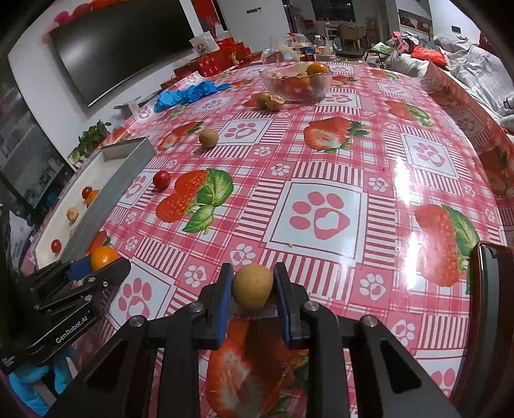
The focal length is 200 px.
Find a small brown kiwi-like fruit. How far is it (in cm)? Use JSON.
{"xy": [252, 286], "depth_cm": 10.1}
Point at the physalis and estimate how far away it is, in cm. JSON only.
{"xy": [276, 101], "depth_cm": 25.4}
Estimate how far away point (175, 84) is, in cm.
50.8
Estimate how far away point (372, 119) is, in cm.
21.1
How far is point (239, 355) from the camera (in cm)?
10.4
